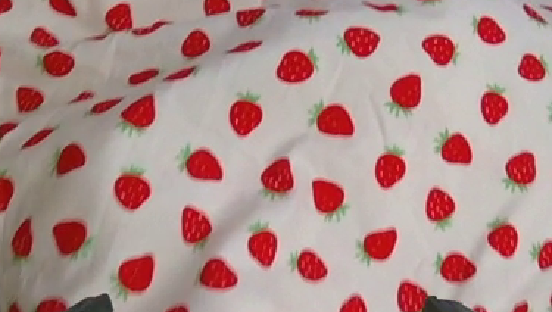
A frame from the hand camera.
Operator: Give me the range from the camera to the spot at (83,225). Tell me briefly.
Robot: Approximately 26.1 cm.
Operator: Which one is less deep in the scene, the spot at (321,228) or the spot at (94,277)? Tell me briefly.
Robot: The spot at (94,277) sits closer.
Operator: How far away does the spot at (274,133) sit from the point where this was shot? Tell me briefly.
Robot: 29.7 cm from the camera.
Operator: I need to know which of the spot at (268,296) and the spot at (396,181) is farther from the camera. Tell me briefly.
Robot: I'd go with the spot at (396,181).
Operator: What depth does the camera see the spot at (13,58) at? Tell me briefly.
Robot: The depth is 35.2 cm.
